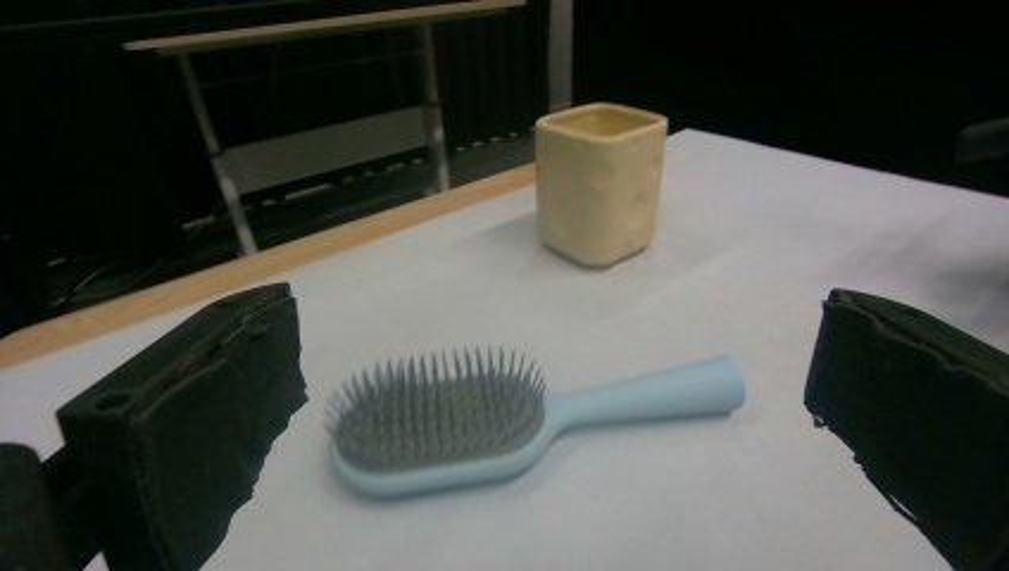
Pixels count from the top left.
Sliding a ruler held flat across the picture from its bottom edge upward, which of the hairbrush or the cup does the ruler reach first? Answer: the hairbrush
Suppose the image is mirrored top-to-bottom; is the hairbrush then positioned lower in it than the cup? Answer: no
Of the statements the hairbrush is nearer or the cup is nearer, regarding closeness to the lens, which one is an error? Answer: the cup is nearer
